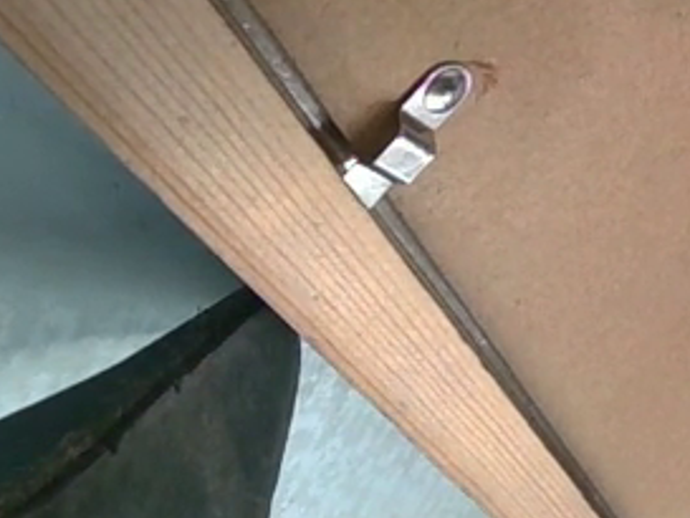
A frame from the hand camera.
Report the depth value at the point at (132,286). (Unit: centimetres)
Answer: around 14.3 centimeters
How far off is the point at (160,286) from whoever took this picture? (Unit: centimetres)
Answer: around 14.5 centimeters
does the point at (1,342) sit further than 8 centimeters away from the lens
Answer: yes
What distance separates the point at (1,342) from the point at (296,428)? (Unit: centimetres)
Answer: around 5.4 centimeters
